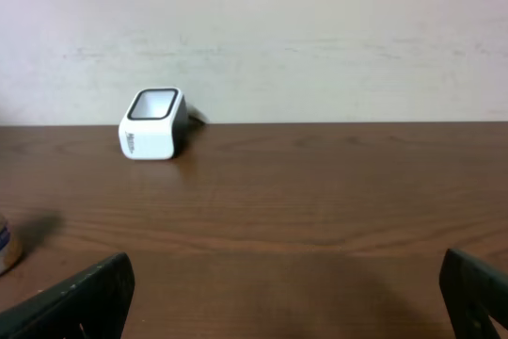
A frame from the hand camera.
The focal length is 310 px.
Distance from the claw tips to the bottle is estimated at 347 mm.
